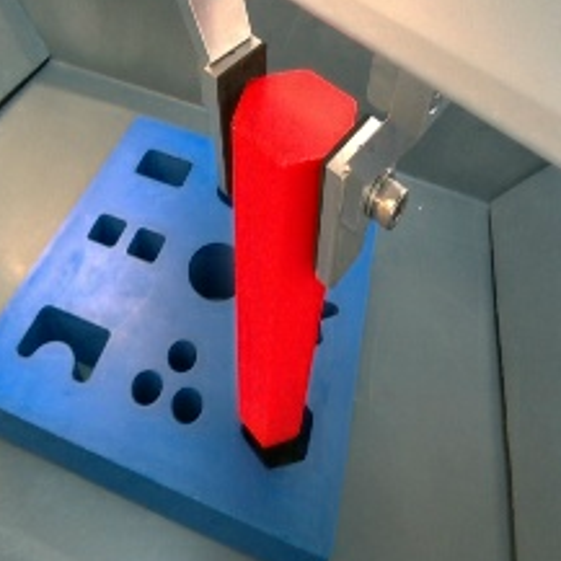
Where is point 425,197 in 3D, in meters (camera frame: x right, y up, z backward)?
(0.156, 0.067, -0.444)

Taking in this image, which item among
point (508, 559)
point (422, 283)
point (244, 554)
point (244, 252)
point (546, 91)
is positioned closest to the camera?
point (546, 91)

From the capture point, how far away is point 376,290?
36.9 centimetres

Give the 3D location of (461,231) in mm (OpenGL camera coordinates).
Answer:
(186, 38, -423)

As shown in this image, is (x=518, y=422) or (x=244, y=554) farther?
(x=518, y=422)

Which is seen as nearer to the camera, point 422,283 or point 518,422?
point 518,422

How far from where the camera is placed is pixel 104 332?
0.853 ft

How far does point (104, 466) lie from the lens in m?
0.227

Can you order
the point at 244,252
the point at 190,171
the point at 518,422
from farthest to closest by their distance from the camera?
the point at 190,171 > the point at 518,422 > the point at 244,252

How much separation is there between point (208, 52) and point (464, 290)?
33.0 cm

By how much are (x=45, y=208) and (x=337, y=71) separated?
309 mm

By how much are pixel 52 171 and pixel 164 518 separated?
0.949 feet

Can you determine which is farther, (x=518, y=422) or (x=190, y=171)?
(x=190, y=171)

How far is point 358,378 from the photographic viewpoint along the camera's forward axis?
1.052 ft

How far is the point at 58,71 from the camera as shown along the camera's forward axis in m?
0.486

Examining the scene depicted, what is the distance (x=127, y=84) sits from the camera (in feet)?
1.605

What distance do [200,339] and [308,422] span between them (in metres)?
0.080

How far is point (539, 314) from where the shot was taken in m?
0.335

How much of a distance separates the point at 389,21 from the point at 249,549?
0.226m

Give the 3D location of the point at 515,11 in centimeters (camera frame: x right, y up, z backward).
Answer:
(3.7, 3.1, -6.5)

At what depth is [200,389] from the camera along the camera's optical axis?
0.245 meters

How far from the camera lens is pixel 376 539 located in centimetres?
26.1

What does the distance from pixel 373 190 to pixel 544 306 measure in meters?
0.296
